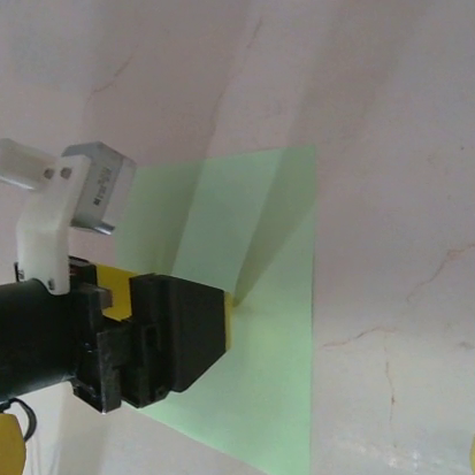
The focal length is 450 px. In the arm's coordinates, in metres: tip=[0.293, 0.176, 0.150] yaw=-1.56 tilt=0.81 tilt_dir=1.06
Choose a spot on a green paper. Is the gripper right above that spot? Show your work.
Green paper: at (224, 223)
Where the gripper would land: (460, 331)
Gap right in the picture ~ -0.141 m
Gap up in the picture ~ 0.048 m
Picture right, in the arm's axes = (cos(yaw), sin(yaw)) = (cos(-1.56), sin(-1.56)) = (0.011, -1.000)
Picture up, in the arm's axes = (-sin(yaw), cos(yaw)) = (1.000, 0.011)
Move = gap right * picture right + gap up * picture up = -0.141 * (0.011, -1.000) + 0.048 * (1.000, 0.011) = (0.046, 0.142) m
Target = tip + move = (0.293, 0.176) + (0.046, 0.142) = (0.339, 0.318) m
Distance to move = sqrt(0.046**2 + 0.142**2) = 0.149 m
Lined up (within 0.02 m)? 0.149 >= 0.02, so no
